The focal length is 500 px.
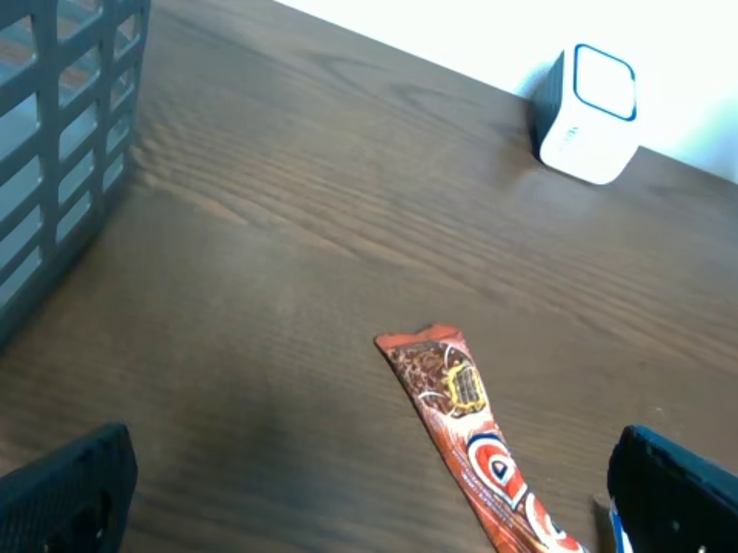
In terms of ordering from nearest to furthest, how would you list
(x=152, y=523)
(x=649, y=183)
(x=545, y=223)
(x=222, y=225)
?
(x=152, y=523) < (x=222, y=225) < (x=545, y=223) < (x=649, y=183)

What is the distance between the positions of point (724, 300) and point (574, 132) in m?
0.205

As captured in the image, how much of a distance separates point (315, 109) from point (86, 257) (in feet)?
0.760

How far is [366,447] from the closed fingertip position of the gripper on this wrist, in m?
0.155

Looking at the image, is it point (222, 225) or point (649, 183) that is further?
point (649, 183)

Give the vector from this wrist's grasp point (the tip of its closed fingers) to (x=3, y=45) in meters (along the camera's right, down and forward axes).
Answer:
(-0.102, -0.099, 0.044)

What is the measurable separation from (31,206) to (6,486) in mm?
129

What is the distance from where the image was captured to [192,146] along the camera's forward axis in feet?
1.101

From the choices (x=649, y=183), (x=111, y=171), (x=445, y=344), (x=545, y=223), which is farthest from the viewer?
(x=649, y=183)

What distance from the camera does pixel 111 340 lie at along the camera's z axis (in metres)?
0.232

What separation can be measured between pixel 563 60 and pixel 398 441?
0.431m

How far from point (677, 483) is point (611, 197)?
0.483 meters

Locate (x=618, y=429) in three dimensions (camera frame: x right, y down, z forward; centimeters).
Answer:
(15.4, 9.4, 30.6)

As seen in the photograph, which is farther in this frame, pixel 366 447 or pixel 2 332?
pixel 366 447

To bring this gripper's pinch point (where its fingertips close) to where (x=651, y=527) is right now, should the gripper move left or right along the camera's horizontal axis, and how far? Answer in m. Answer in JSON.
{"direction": "right", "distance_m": 0.049}

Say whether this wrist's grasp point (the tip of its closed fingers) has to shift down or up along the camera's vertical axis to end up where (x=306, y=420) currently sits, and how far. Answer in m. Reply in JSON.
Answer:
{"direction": "down", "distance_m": 0.035}

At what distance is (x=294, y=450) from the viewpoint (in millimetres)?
229

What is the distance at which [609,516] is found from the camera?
264 millimetres

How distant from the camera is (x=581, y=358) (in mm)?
335

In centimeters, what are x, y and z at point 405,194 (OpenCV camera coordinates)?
(2.8, -6.3, 38.5)

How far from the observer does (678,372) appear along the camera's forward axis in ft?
1.185

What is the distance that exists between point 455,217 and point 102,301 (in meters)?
0.253

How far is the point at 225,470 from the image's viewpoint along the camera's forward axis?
213 millimetres

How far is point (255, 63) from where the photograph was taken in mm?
433

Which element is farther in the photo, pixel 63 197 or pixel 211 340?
pixel 211 340

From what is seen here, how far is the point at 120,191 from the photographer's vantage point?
11.37 inches

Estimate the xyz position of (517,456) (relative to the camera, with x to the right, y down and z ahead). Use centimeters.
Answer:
(8.0, 9.8, 26.9)
